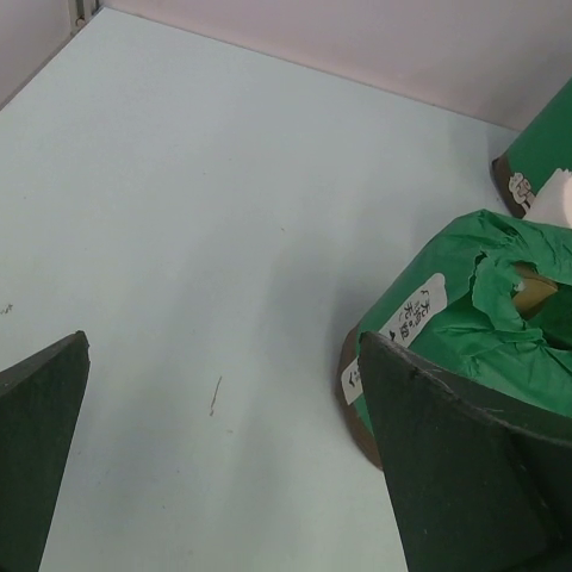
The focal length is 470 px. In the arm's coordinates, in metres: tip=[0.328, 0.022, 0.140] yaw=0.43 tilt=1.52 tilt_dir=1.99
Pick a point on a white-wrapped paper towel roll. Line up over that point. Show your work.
White-wrapped paper towel roll: pixel (571, 199)
Where the gripper would land: (189, 463)
Offset right in the picture ~ 0.209 m
Offset up in the picture ~ 0.127 m
Picture right, in the arm's axes = (cos(yaw), sin(yaw)) = (cos(0.43), sin(0.43)) = (0.909, 0.417)
Picture up, in the arm's axes = (-sin(yaw), cos(yaw)) = (-0.417, 0.909)
Move = offset right * picture right + offset up * picture up = 0.209 * (0.909, 0.417) + 0.127 * (-0.417, 0.909) = (0.137, 0.203) m
Target = tip + move = (0.328, 0.022) + (0.137, 0.203) = (0.465, 0.225) m
Distance to move = sqrt(0.137**2 + 0.203**2) = 0.245 m
Lined up before moving (within 0.02 m)? 0.245 >= 0.02, so no
